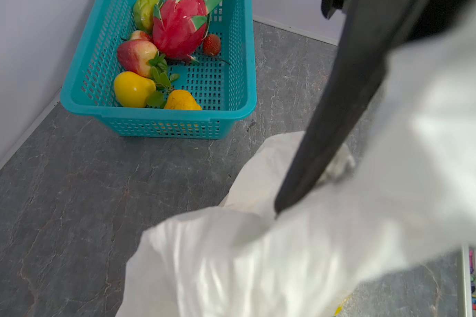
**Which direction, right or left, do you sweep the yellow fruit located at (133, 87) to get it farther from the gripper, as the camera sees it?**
left

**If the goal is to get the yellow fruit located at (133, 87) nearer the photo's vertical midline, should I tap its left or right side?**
left

